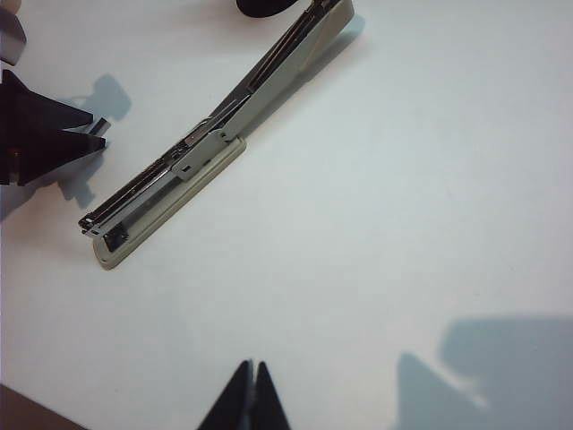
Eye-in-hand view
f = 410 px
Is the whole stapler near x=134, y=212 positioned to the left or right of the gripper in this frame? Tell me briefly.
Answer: For the whole stapler near x=134, y=212, it's left.
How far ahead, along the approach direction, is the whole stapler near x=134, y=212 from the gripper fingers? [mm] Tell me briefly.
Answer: Still 231 mm.
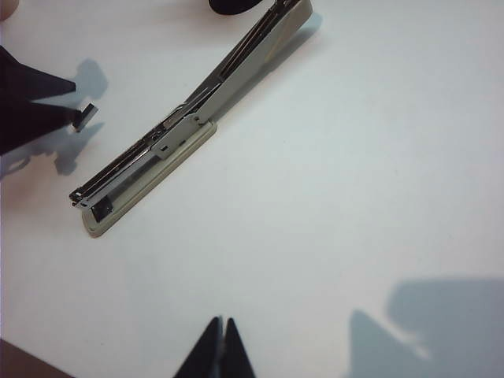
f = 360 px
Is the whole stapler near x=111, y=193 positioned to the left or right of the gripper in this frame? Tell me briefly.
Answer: For the whole stapler near x=111, y=193, it's left.
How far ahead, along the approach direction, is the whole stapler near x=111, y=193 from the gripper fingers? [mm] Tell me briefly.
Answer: Still 227 mm.
